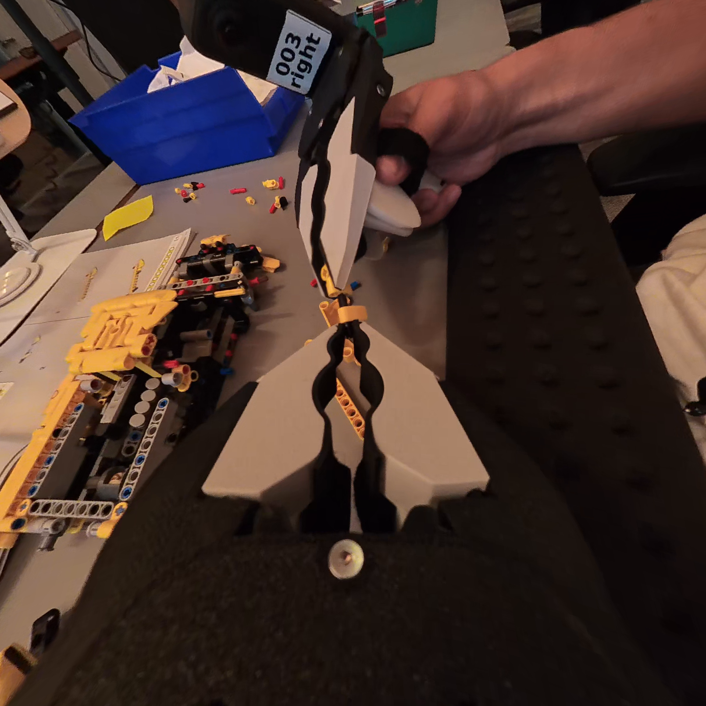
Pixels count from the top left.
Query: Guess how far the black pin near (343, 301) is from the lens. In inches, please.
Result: 6.1 inches, roughly.
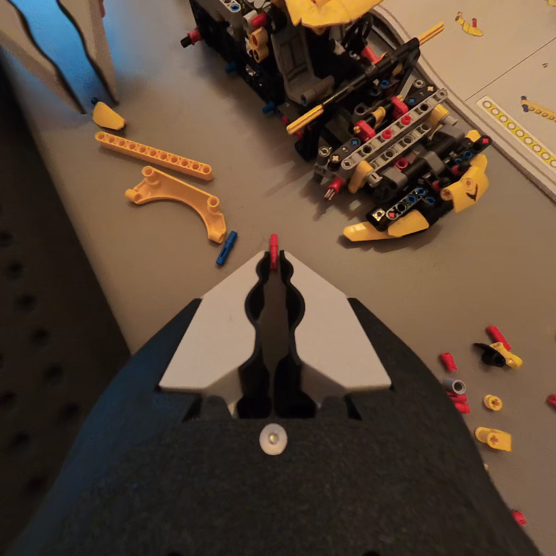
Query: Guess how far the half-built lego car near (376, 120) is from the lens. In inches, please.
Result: 5.8 inches, roughly.
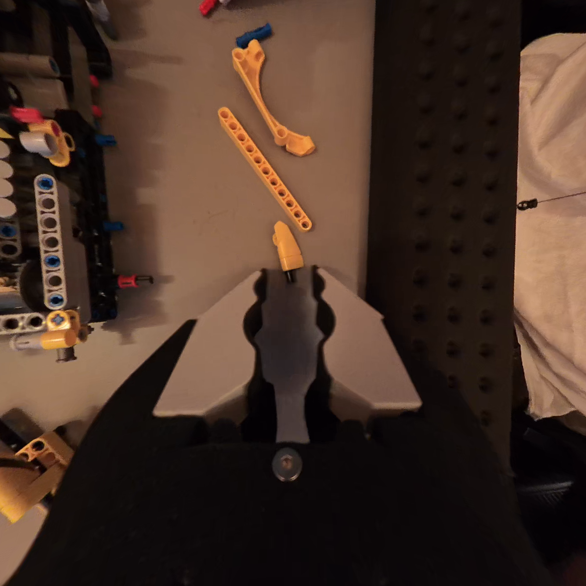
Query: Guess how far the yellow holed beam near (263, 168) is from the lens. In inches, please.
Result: 5.9 inches, roughly.
